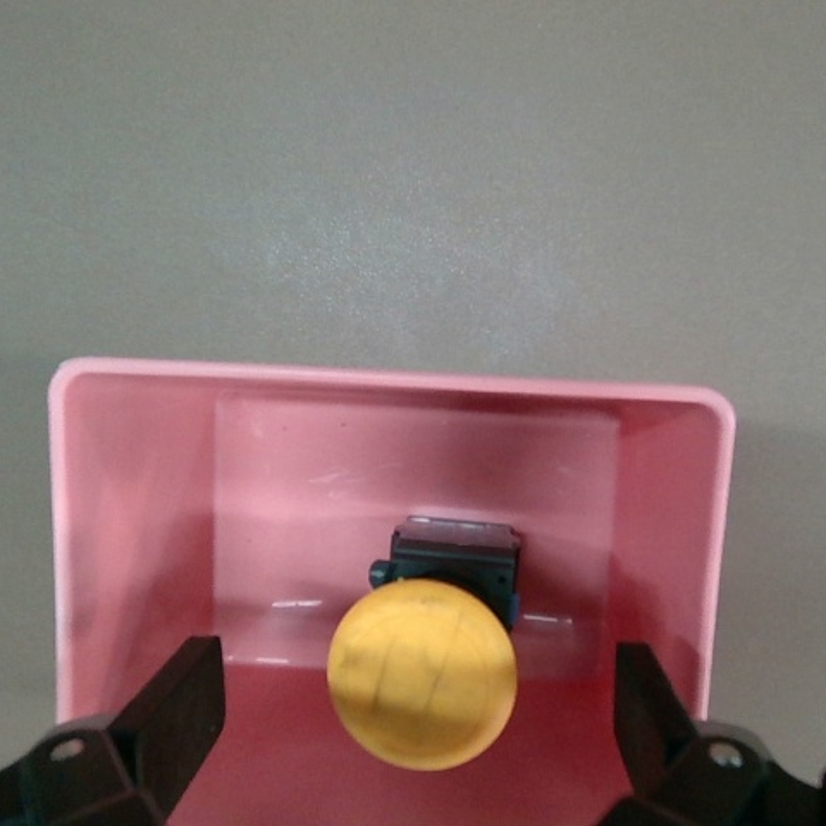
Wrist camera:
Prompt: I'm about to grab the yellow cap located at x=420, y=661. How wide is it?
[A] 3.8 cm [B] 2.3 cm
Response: [A] 3.8 cm

